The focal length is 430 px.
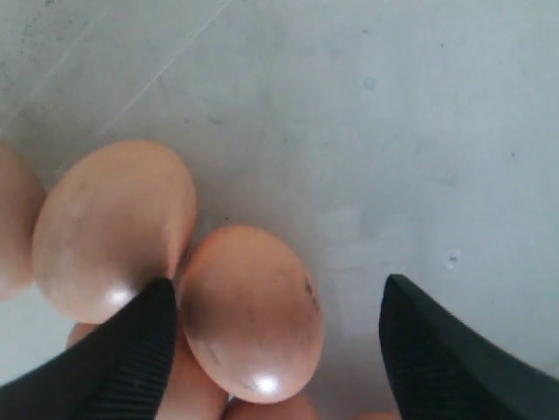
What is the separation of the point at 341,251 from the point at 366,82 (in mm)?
61

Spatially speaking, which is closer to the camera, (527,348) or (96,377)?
(96,377)

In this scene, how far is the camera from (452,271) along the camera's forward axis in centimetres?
16.0

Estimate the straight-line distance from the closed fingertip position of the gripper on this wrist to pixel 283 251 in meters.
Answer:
0.016

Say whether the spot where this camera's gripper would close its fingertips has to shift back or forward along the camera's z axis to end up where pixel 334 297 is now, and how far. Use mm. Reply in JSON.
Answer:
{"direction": "forward", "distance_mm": 46}

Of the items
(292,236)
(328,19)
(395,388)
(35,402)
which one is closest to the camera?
(35,402)

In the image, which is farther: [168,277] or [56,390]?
[168,277]

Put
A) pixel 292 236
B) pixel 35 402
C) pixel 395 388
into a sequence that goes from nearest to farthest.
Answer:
1. pixel 35 402
2. pixel 395 388
3. pixel 292 236

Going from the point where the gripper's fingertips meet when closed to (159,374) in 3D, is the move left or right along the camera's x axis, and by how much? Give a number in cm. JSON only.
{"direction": "left", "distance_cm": 2.9}

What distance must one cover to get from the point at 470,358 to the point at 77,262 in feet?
0.308

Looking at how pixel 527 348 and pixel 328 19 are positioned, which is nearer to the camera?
pixel 328 19

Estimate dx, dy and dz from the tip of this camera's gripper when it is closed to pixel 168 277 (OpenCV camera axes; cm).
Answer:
(-3.0, -0.8, 0.1)

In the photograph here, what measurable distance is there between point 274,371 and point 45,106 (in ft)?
0.375

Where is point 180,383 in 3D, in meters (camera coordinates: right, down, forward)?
(-0.030, 0.058, 0.131)

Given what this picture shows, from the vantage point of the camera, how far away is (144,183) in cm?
11.5

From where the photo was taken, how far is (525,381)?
70mm

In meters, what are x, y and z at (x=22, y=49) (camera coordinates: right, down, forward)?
(-0.084, -0.047, 0.142)

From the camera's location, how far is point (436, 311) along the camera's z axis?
0.096 meters

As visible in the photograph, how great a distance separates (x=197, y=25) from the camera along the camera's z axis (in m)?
0.137

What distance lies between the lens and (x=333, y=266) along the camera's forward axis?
0.162 meters

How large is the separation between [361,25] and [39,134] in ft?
0.375

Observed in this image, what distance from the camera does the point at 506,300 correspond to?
163 mm

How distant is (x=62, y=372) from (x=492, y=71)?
140mm

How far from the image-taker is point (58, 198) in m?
0.117

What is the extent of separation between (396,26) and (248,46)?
0.047 metres

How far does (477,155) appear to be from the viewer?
0.478 ft

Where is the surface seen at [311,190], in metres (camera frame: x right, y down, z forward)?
(0.012, -0.001, 0.153)
